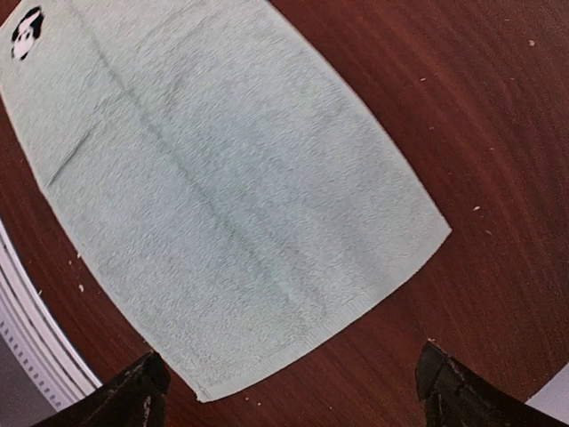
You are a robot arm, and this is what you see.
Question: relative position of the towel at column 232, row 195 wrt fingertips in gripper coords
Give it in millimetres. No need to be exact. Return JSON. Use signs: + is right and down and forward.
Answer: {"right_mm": -42, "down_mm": -14, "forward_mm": 134}

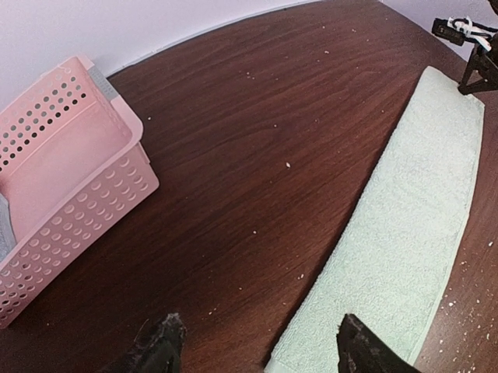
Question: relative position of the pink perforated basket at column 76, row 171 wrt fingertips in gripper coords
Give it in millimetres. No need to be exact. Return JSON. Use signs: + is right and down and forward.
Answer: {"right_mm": -217, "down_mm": -4, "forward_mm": 185}

